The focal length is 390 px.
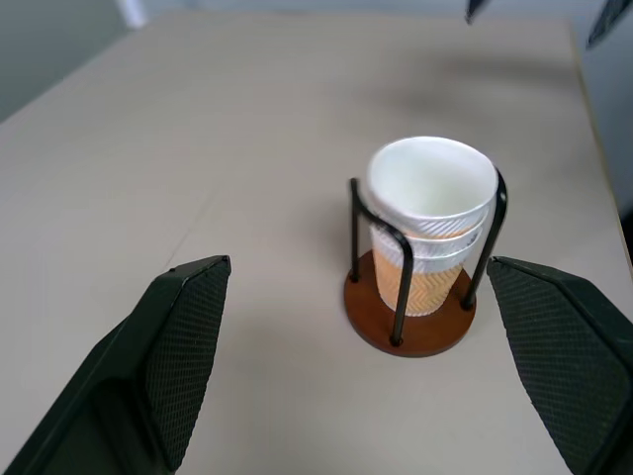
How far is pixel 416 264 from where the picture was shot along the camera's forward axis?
242 mm

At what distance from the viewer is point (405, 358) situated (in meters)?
0.294

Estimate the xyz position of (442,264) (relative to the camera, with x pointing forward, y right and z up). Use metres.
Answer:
(0.241, 0.077, -0.016)

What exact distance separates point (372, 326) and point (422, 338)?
39mm

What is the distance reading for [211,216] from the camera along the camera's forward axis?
41.0 cm

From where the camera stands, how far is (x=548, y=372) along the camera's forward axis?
0.078m

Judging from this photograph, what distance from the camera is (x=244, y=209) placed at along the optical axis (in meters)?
0.410

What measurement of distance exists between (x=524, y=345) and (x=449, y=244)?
14.3 cm

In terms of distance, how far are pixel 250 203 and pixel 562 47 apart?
0.476 m

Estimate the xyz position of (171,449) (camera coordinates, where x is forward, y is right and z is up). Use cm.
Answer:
(6.8, -2.6, -3.7)

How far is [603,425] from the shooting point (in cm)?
6.3

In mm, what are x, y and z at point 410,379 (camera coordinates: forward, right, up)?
(284, 68, -103)

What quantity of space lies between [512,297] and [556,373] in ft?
0.072

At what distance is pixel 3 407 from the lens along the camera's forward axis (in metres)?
0.305

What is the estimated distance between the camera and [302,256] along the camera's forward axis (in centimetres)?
36.2

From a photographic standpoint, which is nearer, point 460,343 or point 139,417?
point 139,417

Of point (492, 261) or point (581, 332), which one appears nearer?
point (581, 332)

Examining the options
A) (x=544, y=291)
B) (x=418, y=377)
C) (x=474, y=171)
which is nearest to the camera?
(x=544, y=291)

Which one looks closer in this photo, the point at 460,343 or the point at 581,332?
the point at 581,332

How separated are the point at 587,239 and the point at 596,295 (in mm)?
317

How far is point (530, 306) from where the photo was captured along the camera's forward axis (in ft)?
0.279

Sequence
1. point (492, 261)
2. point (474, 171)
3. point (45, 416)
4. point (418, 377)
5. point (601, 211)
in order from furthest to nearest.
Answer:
point (601, 211) → point (418, 377) → point (474, 171) → point (492, 261) → point (45, 416)

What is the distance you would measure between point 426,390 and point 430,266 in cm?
9.9
